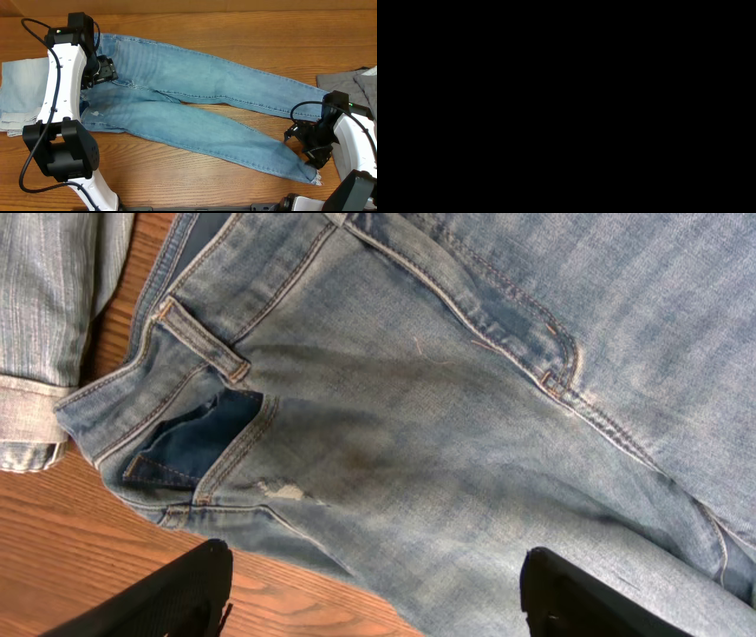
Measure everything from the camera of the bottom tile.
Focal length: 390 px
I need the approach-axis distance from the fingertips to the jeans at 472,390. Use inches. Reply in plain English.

Only counting the approach direction, the jeans at 472,390 is forward of the fingertip plane by 4.8 inches.

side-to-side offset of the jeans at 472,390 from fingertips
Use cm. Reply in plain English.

The sideways correction needed to align the end effector with the jeans at 472,390 is 5.0 centimetres right.

